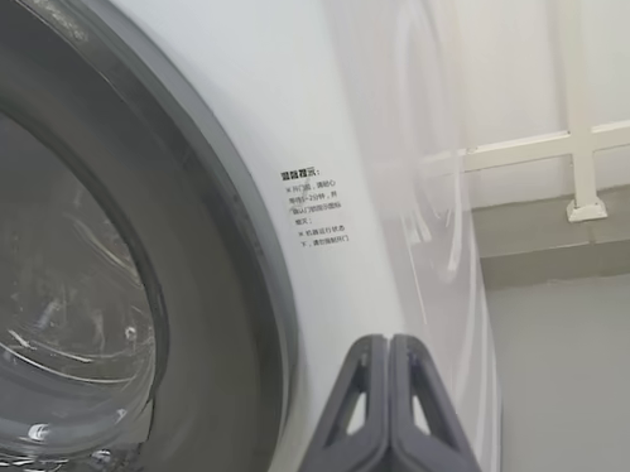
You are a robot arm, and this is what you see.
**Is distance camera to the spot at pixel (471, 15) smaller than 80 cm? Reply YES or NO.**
NO

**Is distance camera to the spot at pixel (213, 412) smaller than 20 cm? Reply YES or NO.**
NO

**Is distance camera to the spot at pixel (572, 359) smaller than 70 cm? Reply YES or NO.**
NO

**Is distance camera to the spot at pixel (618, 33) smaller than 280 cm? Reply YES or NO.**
YES

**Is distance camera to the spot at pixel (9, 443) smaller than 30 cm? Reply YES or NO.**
NO

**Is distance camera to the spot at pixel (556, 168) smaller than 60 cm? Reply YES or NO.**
NO

